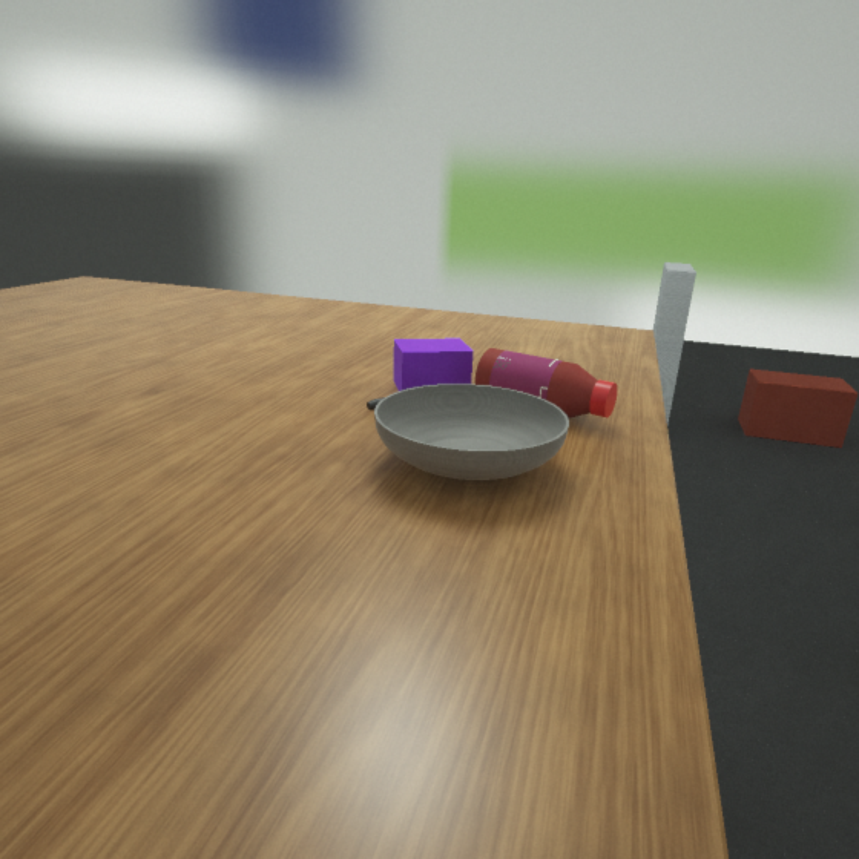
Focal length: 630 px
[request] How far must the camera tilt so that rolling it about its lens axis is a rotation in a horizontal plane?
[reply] ~69°
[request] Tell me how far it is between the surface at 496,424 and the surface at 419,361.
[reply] ~12.3 cm
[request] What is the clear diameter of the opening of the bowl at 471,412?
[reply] ~13.1 cm
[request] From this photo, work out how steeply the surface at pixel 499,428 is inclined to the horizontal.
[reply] ~31°
